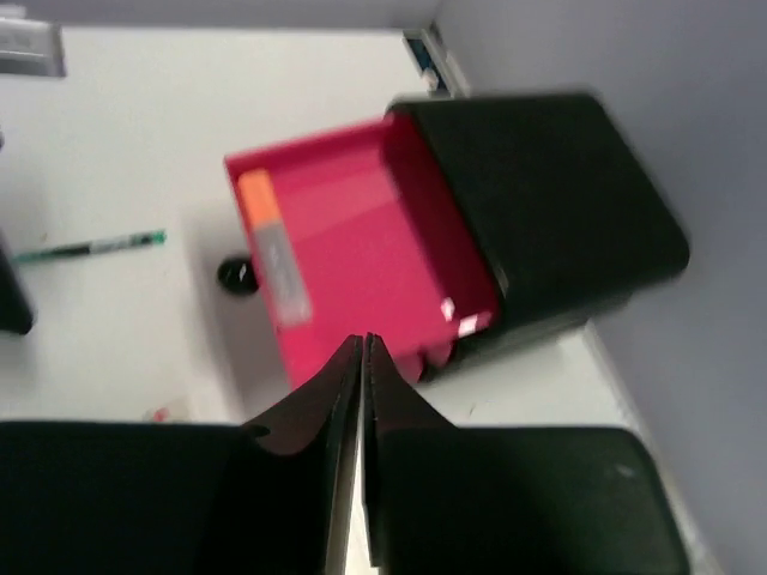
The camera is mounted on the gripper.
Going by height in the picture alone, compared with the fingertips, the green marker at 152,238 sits higher.
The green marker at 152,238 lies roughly 14 in from the fingertips.
